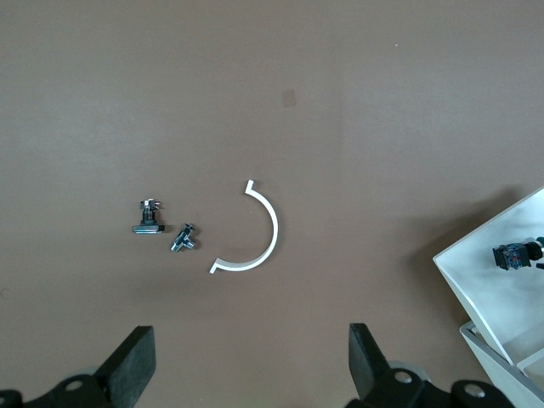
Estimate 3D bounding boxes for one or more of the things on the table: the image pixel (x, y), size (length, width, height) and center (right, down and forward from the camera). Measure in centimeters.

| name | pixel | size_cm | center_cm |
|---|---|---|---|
| small metal cross connector | [148, 224] | [6.0, 5.7, 2.0] | [-23.5, 2.4, 63.2] |
| small metal cross connector | [183, 240] | [5.8, 3.5, 1.7] | [-16.5, 7.0, 63.7] |
| white curved plastic part | [219, 263] | [19.2, 9.5, 1.5] | [-4.0, 6.2, 63.4] |

